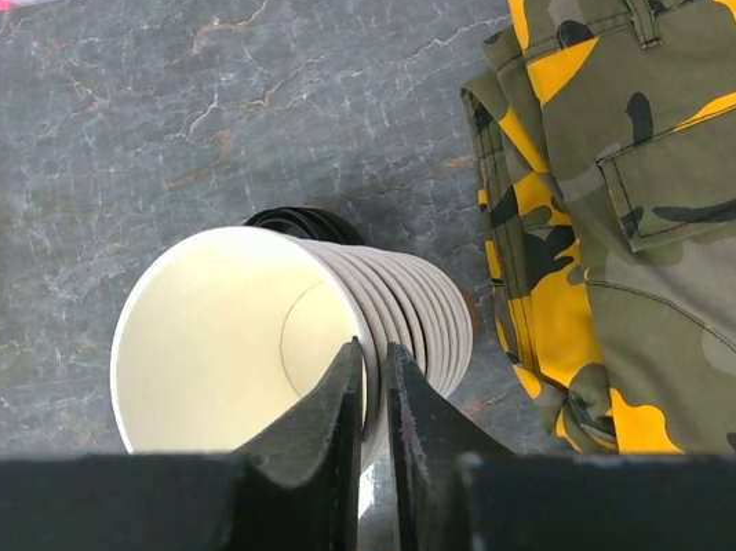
What distance separates the black lids @ [305, 223] from the camera?
[1] 192 mm
[2] 338 mm
[3] 109 mm
[4] 62 mm
[2]
I'd like the distance from the camera to the camouflage cloth @ [647, 182].
[1] 2700 mm
[2] 1282 mm
[3] 608 mm
[4] 289 mm
[4]
From where this photo was taken, how far away is the surface at [619, 141]?
[1] 64 mm
[2] 293 mm
[3] 137 mm
[4] 628 mm
[2]
Give me the depth of the surface at [99, 35].
[1] 837 mm
[2] 280 mm
[3] 484 mm
[4] 162 mm
[3]
Please compute the straight-line distance between the black lids @ [305, 223] and the camouflage cloth @ [647, 182].
[1] 198 mm
[2] 299 mm
[1]
Which is the more distant of the surface at [434, 8] and the surface at [88, 21]?
[1] the surface at [434, 8]
[2] the surface at [88, 21]
[2]
Range to the surface at [346, 127]?
[1] 399 mm
[2] 140 mm
[3] 236 mm
[1]
distance from camera to the surface at [416, 291]?
[1] 323 mm
[2] 519 mm
[3] 201 mm
[3]
